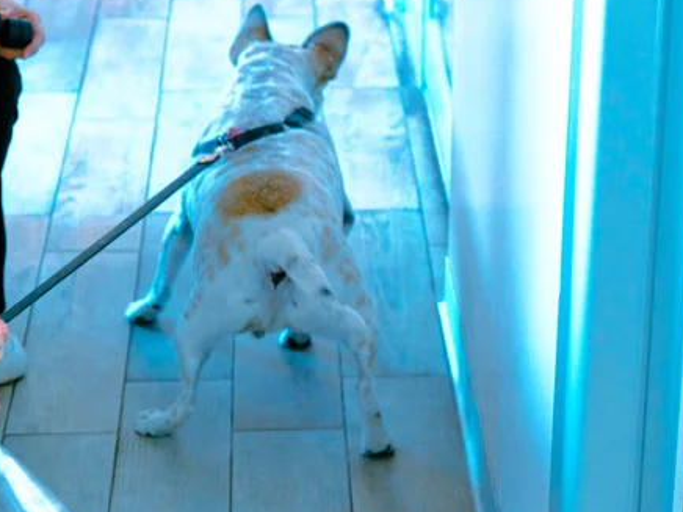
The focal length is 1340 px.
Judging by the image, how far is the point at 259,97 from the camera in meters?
2.57

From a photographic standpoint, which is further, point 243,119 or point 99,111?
point 99,111

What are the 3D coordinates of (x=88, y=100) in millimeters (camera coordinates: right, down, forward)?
(-719, -441, 3826)

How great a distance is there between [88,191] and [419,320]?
3.27 feet

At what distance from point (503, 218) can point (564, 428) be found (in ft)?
1.48

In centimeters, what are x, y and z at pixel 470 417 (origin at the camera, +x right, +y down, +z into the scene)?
(23, 29, 238)

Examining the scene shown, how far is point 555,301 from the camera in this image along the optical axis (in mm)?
1571

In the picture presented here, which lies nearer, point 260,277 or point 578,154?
point 578,154

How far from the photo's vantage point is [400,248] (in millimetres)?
3072

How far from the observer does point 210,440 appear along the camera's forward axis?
245 cm

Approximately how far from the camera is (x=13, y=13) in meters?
2.38

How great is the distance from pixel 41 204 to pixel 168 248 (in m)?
0.73

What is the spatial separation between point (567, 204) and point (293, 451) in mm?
1090

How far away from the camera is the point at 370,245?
3087mm

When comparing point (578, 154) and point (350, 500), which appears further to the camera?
point (350, 500)

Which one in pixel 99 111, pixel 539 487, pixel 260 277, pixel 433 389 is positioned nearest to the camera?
pixel 539 487

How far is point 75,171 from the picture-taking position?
3433 millimetres

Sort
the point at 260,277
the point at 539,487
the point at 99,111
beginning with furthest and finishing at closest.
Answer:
the point at 99,111, the point at 260,277, the point at 539,487

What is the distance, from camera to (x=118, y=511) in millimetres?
2268

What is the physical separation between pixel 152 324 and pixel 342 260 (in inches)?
25.3

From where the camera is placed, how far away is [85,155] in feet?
11.5

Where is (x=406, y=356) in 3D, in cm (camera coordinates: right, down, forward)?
(13, 20, 269)

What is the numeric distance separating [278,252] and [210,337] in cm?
22
